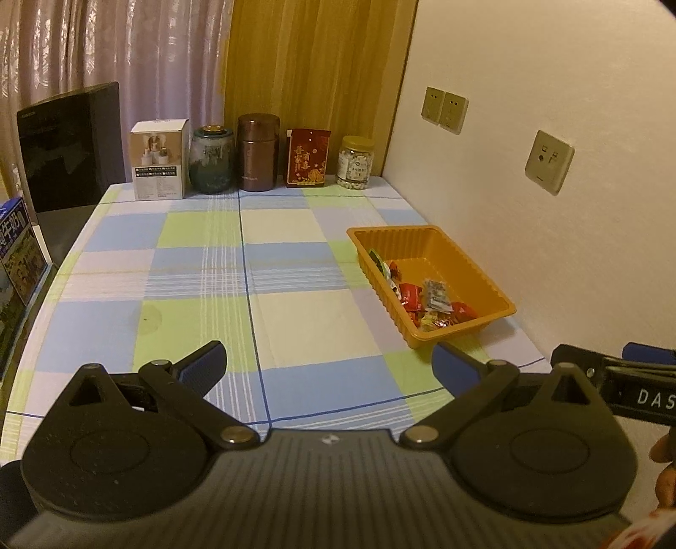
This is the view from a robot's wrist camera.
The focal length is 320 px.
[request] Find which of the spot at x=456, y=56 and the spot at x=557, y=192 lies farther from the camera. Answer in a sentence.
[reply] Of the spot at x=456, y=56 and the spot at x=557, y=192, the more distant from the viewpoint is the spot at x=456, y=56.
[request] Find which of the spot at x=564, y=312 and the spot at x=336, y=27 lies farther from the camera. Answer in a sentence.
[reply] Of the spot at x=564, y=312 and the spot at x=336, y=27, the more distant from the viewpoint is the spot at x=336, y=27.
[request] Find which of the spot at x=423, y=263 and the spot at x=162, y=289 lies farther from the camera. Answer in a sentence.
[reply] Of the spot at x=423, y=263 and the spot at x=162, y=289, the more distant from the viewpoint is the spot at x=423, y=263.
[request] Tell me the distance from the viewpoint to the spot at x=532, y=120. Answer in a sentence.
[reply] From the lens, the spot at x=532, y=120 is about 434 millimetres away.
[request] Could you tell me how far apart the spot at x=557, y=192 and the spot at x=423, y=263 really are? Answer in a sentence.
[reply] Measured point to point, the spot at x=557, y=192 and the spot at x=423, y=263 are 311 millimetres apart.
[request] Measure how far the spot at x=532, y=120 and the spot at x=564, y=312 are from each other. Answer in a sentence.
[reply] As the crow flies, the spot at x=532, y=120 to the spot at x=564, y=312 is 341 millimetres.
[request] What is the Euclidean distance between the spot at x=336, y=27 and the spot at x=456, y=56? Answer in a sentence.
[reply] A straight line from the spot at x=336, y=27 to the spot at x=456, y=56 would be 326 millimetres long.
